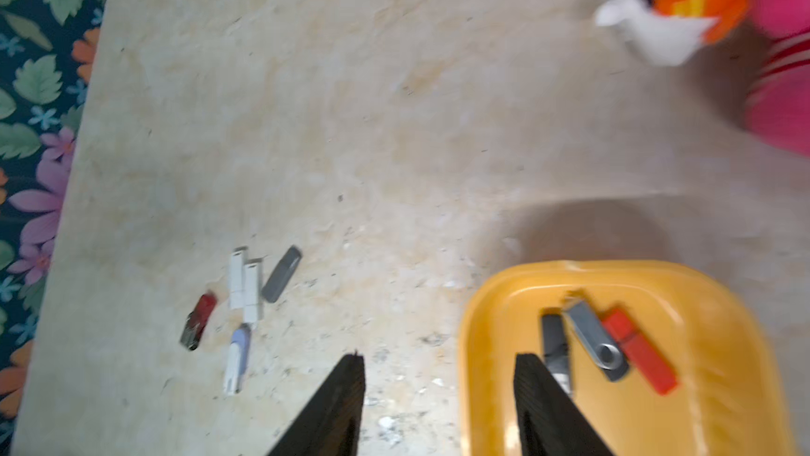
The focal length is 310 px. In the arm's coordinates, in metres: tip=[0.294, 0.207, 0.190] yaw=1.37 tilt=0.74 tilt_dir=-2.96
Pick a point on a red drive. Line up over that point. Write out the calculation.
Red drive: at (639, 351)
Going straight down, the gripper lands at: (494, 307)
Gap right in the picture ≈ 0.098 m
Gap up in the picture ≈ -0.024 m
Picture right, in the arm's axes = (cos(yaw), sin(yaw)) = (cos(1.37), sin(1.37)) = (0.199, 0.980)
Picture up, in the arm's axes = (-sin(yaw), cos(yaw)) = (-0.980, 0.199)
Move = gap right × picture right + gap up × picture up = 0.098 × (0.199, 0.980) + (-0.024) × (-0.980, 0.199) = (0.043, 0.091) m
New position = tip + move = (0.294, 0.207) + (0.043, 0.091) = (0.337, 0.298) m
Distance to move = √(0.043² + 0.091²) = 0.101 m
Already lined up (within 0.02 m)? 0.101 ≥ 0.02, so no
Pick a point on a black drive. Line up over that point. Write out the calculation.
Black drive: at (554, 340)
Going straight down, the gripper lands at: (494, 307)
Gap right in the picture ≈ 0.043 m
Gap up in the picture ≈ -0.021 m
Picture right, in the arm's axes = (cos(yaw), sin(yaw)) = (cos(1.37), sin(1.37)) = (0.199, 0.980)
Picture up, in the arm's axes = (-sin(yaw), cos(yaw)) = (-0.980, 0.199)
Move = gap right × picture right + gap up × picture up = 0.043 × (0.199, 0.980) + (-0.021) × (-0.980, 0.199) = (0.029, 0.038) m
New position = tip + move = (0.294, 0.207) + (0.029, 0.038) = (0.323, 0.245) m
Distance to move = √(0.029² + 0.038²) = 0.048 m
Already lined up (within 0.02 m)? 0.048 ≥ 0.02, so no
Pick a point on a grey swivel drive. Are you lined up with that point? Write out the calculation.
Grey swivel drive: at (596, 338)
Going straight down, the gripper lands at: (494, 307)
Gap right in the picture ≈ 0.071 m
Gap up in the picture ≈ -0.016 m
Picture right, in the arm's axes = (cos(yaw), sin(yaw)) = (cos(1.37), sin(1.37)) = (0.199, 0.980)
Picture up, in the arm's axes = (-sin(yaw), cos(yaw)) = (-0.980, 0.199)
Move = gap right × picture right + gap up × picture up = 0.071 × (0.199, 0.980) + (-0.016) × (-0.980, 0.199) = (0.030, 0.066) m
New position = tip + move = (0.294, 0.207) + (0.030, 0.066) = (0.324, 0.273) m
Distance to move = √(0.030² + 0.066²) = 0.072 m
Lined up (within 0.02 m)? 0.072 ≥ 0.02, so no
